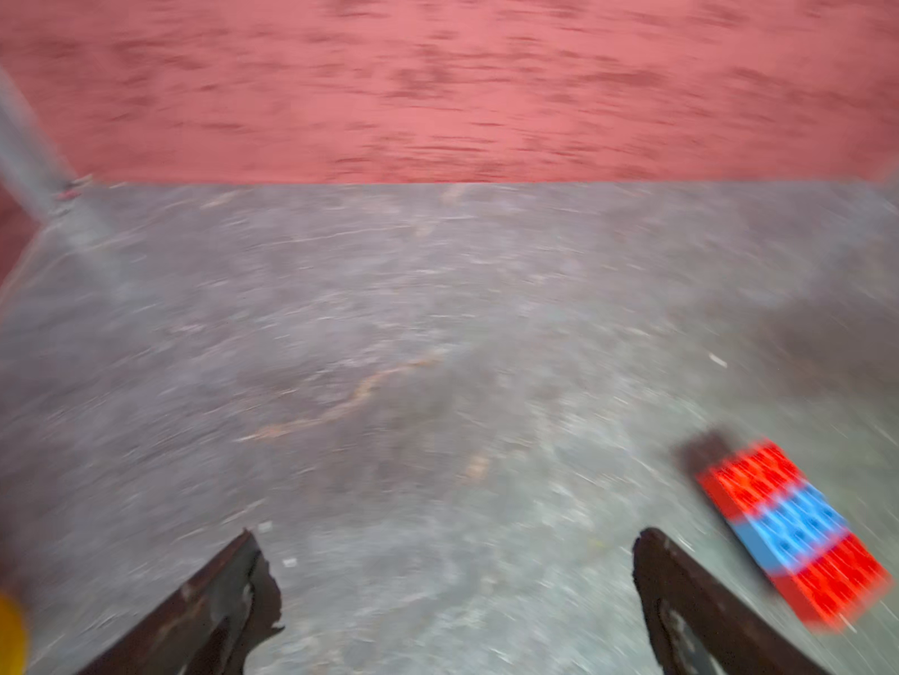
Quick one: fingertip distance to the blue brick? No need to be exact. approximately 303 millimetres
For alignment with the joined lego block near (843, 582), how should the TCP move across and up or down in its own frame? 254 millimetres to the right / 155 millimetres down
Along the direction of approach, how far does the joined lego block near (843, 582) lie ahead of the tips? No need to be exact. approximately 87 millimetres
